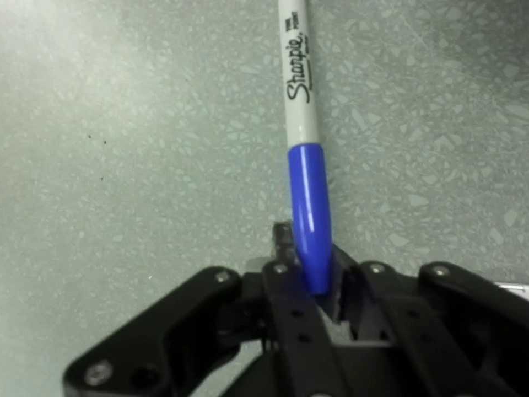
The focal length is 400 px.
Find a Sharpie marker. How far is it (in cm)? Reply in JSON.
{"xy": [309, 205], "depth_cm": 15.4}
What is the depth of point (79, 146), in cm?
26.4
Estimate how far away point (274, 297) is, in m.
0.10
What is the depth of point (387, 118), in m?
0.17
